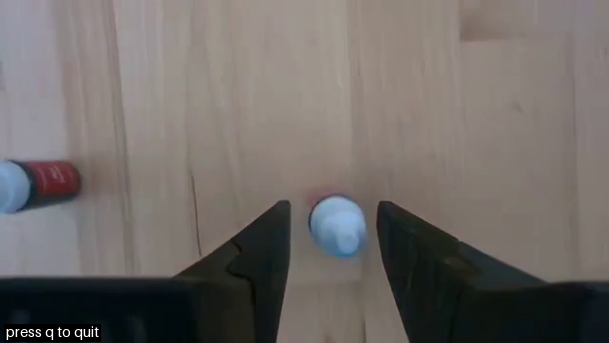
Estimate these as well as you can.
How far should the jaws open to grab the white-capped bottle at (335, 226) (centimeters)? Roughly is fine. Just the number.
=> 2
